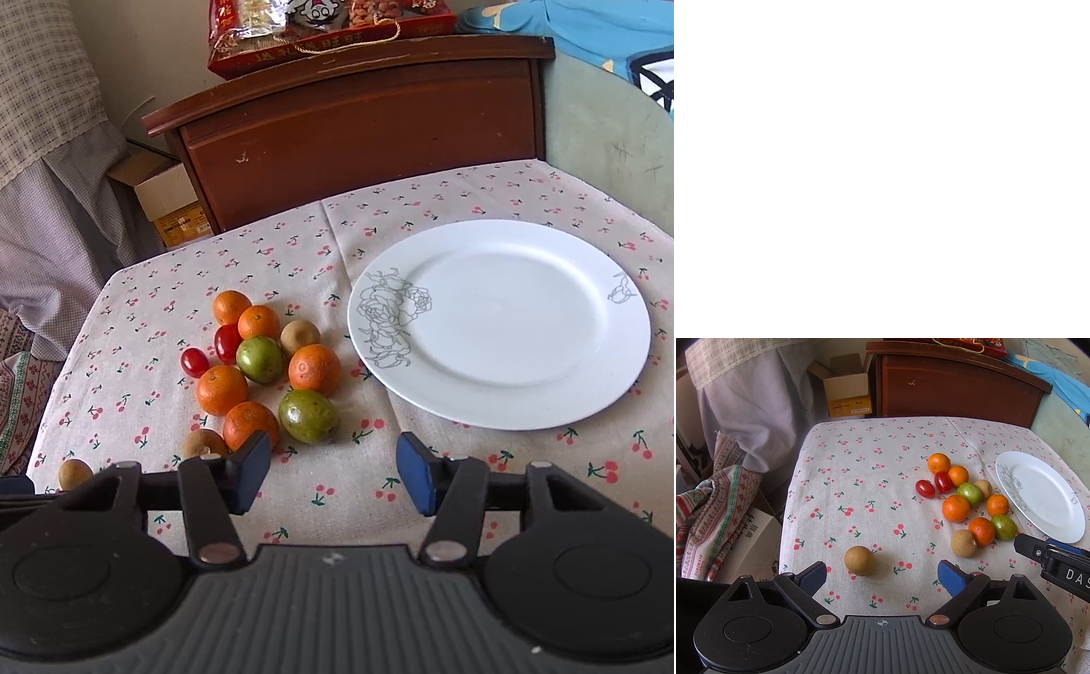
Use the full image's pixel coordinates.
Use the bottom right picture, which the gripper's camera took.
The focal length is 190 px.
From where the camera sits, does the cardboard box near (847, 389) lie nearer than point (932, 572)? Nope
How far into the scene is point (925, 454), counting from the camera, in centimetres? 29.2 cm
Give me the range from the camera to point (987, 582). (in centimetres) 8.3 cm
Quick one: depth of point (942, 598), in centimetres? 16.3 cm
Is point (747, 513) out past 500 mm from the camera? Nope
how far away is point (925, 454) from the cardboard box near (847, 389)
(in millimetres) 333 mm
